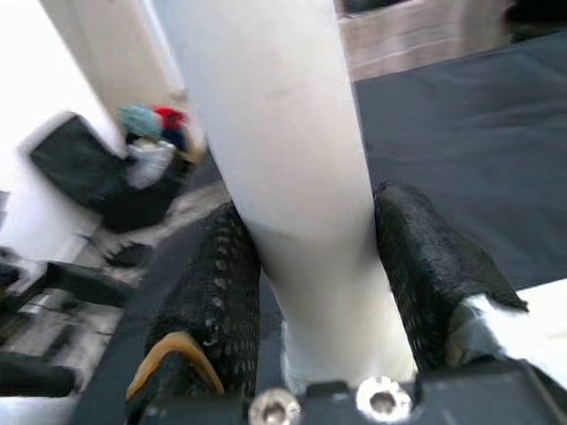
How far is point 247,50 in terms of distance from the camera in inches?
2.41

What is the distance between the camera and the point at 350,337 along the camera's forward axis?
0.098m

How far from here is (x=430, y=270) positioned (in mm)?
61

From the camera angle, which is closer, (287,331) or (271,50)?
(271,50)

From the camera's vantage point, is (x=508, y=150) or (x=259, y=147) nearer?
(x=259, y=147)

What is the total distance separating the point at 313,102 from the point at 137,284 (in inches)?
9.94

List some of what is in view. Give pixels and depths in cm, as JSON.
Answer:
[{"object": "leg", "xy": [283, 159], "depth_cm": 6.9}]

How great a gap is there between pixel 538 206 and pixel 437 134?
14.7 centimetres

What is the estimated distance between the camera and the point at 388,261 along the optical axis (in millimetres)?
79

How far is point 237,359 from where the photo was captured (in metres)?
0.064

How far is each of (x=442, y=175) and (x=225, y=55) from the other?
12.21 inches

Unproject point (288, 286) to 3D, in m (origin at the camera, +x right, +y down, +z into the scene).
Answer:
(0.001, 0.019, 0.090)

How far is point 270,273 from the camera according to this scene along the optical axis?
0.294 ft

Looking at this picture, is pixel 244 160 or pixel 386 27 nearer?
pixel 244 160

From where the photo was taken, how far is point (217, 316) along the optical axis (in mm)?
60

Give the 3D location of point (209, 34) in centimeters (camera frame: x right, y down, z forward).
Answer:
(-1.3, -3.0, 6.1)

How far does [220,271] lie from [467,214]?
0.266 meters

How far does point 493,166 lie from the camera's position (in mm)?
332
